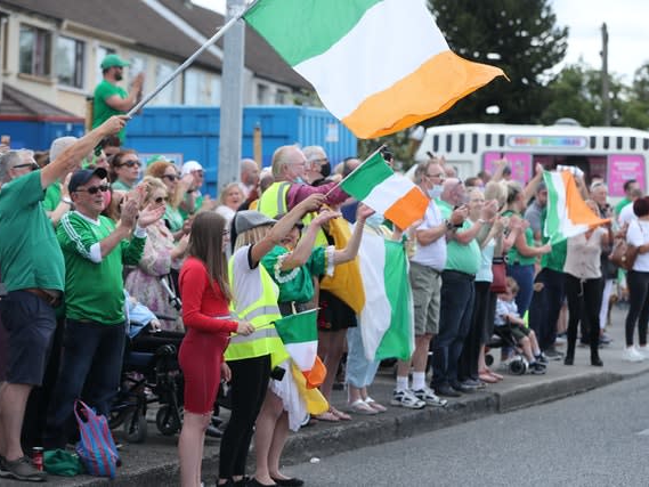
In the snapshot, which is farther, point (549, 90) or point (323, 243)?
point (549, 90)

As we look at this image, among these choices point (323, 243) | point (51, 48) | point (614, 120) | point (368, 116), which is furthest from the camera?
point (614, 120)

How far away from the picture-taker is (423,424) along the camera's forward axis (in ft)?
39.1

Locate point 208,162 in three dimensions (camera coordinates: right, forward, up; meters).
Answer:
(-1.72, 20.58, 1.19)

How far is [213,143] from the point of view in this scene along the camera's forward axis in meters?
20.6

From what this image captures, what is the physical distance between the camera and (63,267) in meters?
8.10

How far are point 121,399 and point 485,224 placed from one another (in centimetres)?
493

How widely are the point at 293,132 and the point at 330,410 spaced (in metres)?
9.10

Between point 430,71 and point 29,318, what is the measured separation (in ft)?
9.72

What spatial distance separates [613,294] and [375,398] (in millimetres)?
11539

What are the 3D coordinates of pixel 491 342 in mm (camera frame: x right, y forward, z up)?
(1807, 15126, -1077)

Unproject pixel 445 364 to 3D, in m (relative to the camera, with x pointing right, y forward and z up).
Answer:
(1.13, 12.99, -1.13)

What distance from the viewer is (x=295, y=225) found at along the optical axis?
29.1 feet

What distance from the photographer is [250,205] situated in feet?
39.2

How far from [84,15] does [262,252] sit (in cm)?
3840

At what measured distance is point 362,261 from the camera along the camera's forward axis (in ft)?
36.5

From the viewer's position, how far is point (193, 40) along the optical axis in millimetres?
53363

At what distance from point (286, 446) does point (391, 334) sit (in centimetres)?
185

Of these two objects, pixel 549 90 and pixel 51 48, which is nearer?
pixel 51 48

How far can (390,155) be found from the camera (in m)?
10.1

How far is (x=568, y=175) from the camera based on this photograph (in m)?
15.7

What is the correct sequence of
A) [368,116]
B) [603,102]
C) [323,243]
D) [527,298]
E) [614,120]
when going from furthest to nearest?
[614,120] > [603,102] > [527,298] > [323,243] > [368,116]

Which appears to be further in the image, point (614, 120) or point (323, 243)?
point (614, 120)
